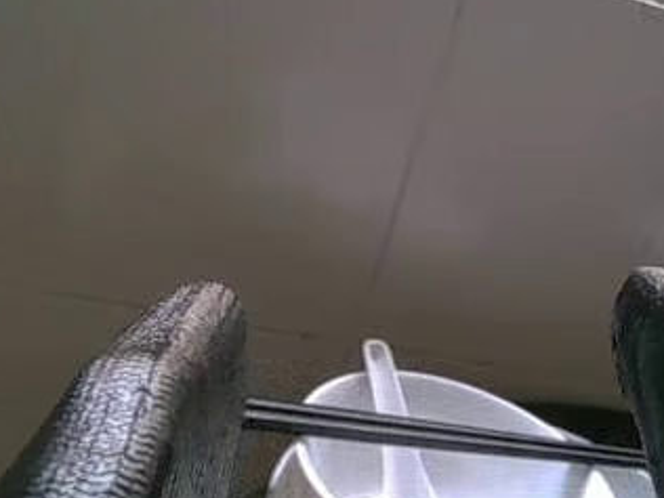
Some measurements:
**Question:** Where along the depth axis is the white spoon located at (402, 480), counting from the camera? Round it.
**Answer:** The depth is 0.36 m.

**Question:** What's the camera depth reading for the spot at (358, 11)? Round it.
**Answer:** Maybe 0.44 m.

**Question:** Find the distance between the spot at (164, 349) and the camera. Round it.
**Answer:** Roughly 0.08 m.

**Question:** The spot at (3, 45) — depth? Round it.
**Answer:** The camera is 0.42 m from the spot at (3, 45).

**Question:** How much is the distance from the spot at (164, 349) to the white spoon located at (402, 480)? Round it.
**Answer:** About 0.30 m apart.

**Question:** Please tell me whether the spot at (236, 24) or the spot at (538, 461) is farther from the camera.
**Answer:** The spot at (236, 24) is the more distant one.

